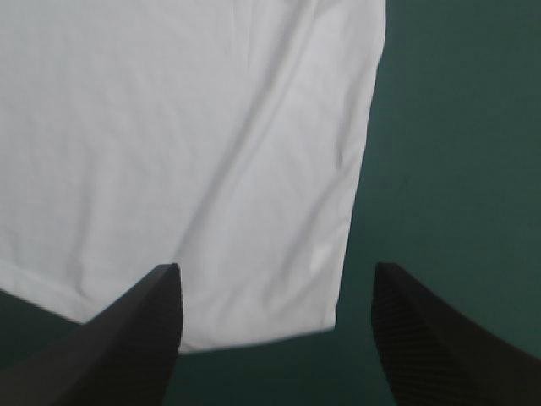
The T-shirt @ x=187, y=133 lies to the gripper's left.
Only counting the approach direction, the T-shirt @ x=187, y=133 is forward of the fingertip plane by 21 cm.
